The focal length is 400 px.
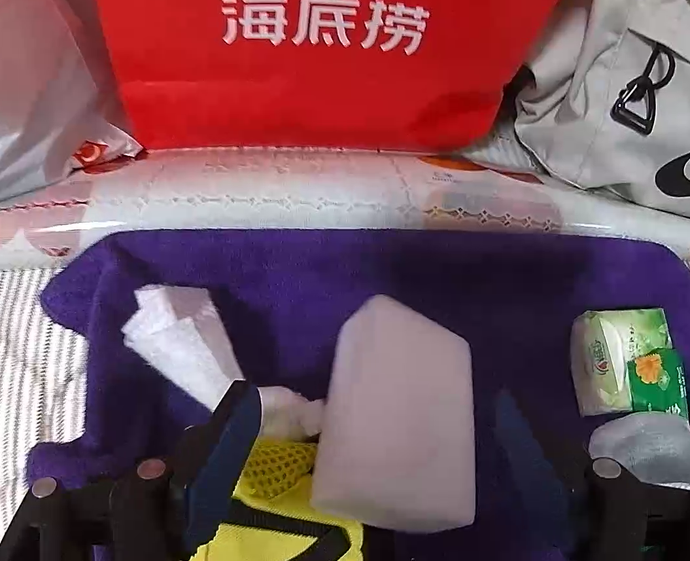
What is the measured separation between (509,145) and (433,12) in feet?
0.487

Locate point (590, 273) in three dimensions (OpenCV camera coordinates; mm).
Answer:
(140, -4, 199)

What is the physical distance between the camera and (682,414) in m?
0.163

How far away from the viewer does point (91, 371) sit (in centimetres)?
13.0

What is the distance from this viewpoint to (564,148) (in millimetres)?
232

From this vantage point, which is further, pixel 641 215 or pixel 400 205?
pixel 641 215

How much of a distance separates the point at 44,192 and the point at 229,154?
0.358 feet

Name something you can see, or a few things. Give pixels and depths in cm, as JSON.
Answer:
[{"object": "purple towel", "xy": [386, 273], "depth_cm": 18.3}, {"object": "crumpled white tissue", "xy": [182, 344], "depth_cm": 13.9}, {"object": "patterned roll", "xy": [318, 201], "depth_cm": 17.9}, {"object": "white sponge", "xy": [397, 419], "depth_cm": 12.8}]

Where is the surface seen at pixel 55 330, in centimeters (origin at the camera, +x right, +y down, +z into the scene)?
(-15.1, 2.5, 16.8)

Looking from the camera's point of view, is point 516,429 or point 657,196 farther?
point 657,196

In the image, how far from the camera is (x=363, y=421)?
0.122m

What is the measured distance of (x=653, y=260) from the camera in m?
0.204

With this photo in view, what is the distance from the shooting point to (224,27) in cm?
15.6

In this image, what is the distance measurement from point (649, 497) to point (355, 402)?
9.1 centimetres

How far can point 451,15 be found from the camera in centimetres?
15.6

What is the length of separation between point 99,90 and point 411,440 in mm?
250

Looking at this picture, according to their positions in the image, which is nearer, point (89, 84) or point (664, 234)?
point (89, 84)

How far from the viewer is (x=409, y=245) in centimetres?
17.8
